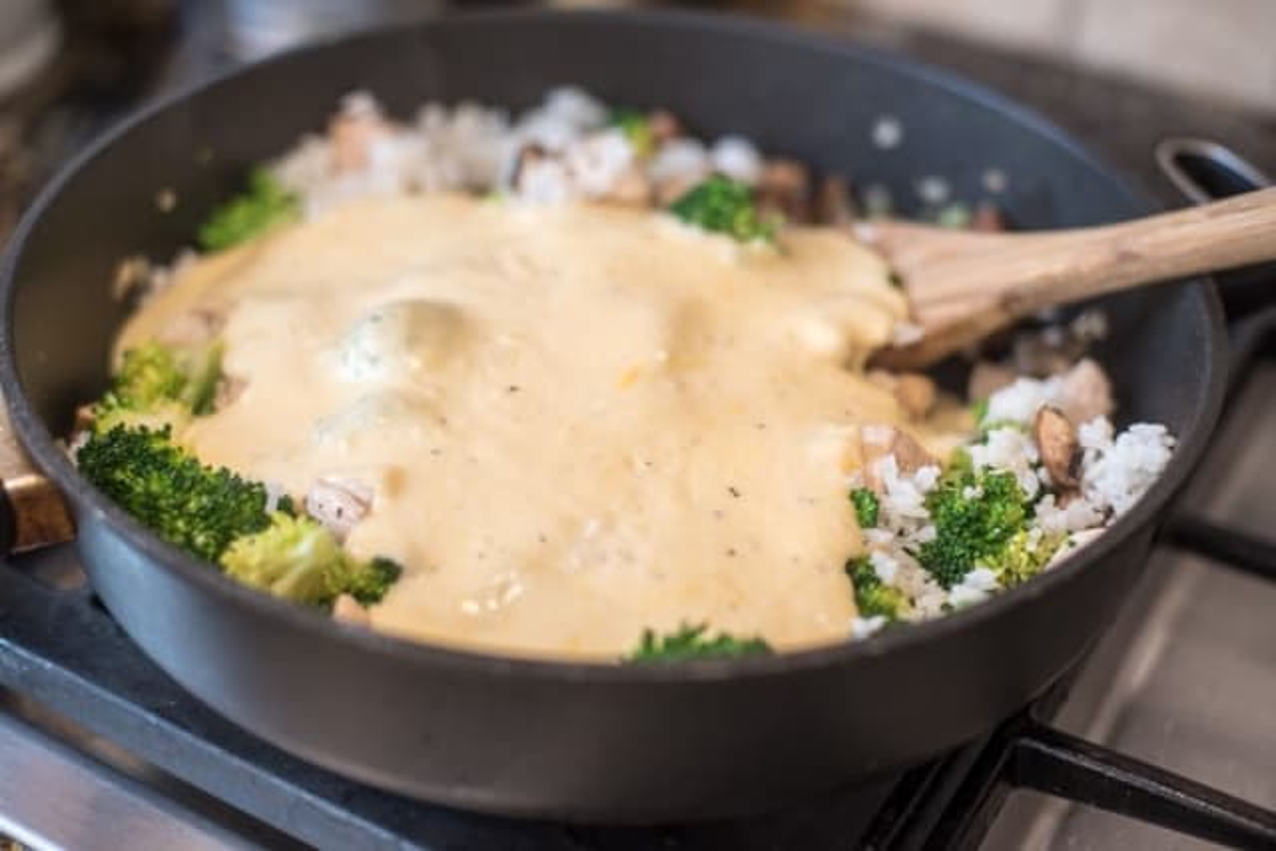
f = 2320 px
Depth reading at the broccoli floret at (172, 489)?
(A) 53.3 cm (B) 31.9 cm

A

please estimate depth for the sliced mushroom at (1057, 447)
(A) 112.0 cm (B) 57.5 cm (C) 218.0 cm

B

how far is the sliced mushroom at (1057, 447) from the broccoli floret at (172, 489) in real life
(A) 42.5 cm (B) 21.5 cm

B

